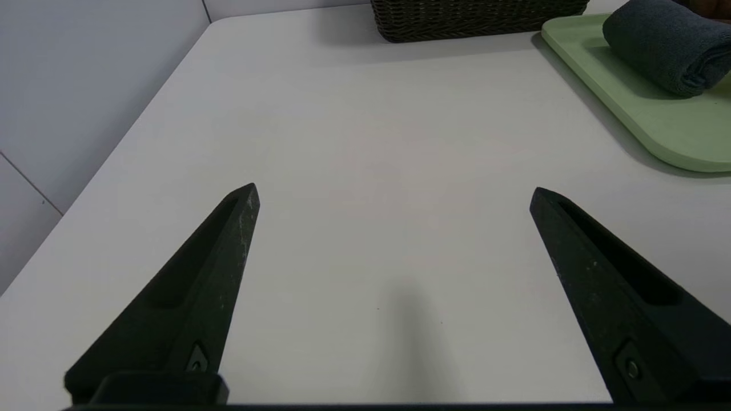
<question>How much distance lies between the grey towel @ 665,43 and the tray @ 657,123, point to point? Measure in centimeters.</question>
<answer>7.1</answer>
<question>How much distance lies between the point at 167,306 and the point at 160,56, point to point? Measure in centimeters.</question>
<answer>45.8</answer>
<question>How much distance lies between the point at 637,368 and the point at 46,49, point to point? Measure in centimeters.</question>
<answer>40.0</answer>
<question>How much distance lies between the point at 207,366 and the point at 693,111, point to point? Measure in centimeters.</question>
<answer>37.9</answer>
